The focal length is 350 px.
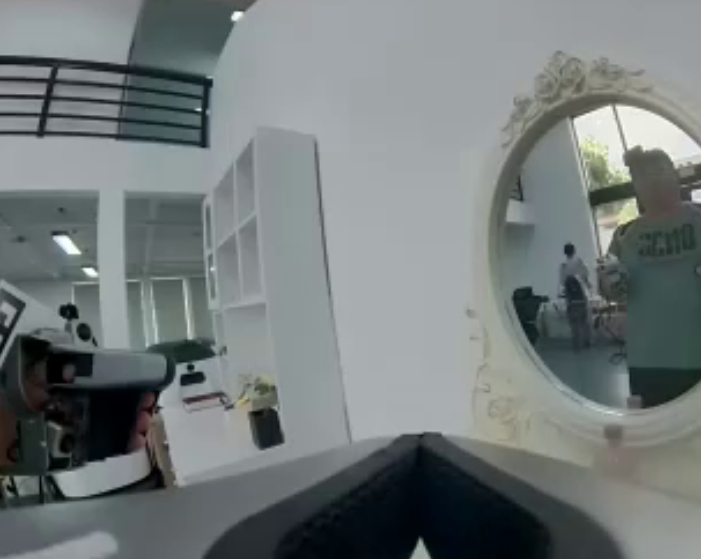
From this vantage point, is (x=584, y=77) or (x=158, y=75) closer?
(x=584, y=77)

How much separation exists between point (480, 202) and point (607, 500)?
2.309ft

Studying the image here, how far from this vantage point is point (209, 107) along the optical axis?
135.92 inches

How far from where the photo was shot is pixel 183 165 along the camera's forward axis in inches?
126.02

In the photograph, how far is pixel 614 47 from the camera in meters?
0.418

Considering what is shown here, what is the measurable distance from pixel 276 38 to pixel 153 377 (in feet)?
7.032

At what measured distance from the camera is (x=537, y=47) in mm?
546

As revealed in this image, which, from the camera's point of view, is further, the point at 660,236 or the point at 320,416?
the point at 320,416

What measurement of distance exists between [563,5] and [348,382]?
1.256 meters

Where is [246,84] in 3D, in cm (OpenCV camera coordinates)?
(-76.9, -134.2, 226.3)

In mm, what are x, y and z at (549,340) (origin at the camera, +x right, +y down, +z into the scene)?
(389, 128, 617)

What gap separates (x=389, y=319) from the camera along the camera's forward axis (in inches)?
40.22

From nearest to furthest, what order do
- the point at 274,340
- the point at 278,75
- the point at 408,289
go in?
the point at 408,289
the point at 274,340
the point at 278,75

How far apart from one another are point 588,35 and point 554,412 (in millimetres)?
722

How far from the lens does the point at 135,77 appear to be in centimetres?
333.2

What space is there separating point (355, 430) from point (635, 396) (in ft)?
3.177

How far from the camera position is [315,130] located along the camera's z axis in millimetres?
1365

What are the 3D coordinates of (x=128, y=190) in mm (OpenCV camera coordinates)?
(-1985, -751, 2902)

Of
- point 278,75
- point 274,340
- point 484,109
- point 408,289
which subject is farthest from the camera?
point 278,75

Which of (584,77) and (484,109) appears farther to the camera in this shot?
(484,109)

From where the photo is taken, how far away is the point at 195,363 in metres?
2.191

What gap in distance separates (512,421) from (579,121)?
625 millimetres

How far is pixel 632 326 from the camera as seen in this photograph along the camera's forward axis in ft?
1.557
